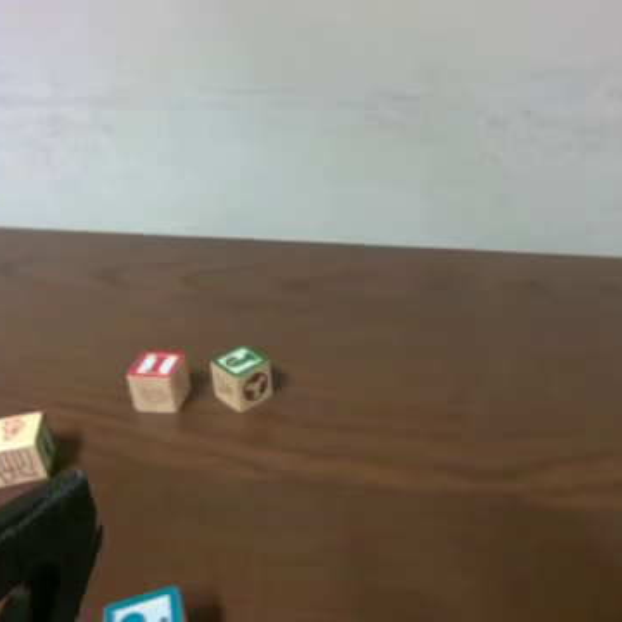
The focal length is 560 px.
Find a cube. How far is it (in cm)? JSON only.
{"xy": [16, 439], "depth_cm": 31.4}
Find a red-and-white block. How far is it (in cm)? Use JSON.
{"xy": [159, 380], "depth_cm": 36.8}
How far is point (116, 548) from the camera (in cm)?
28.8
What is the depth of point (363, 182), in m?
0.623
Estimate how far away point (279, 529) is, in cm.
30.0
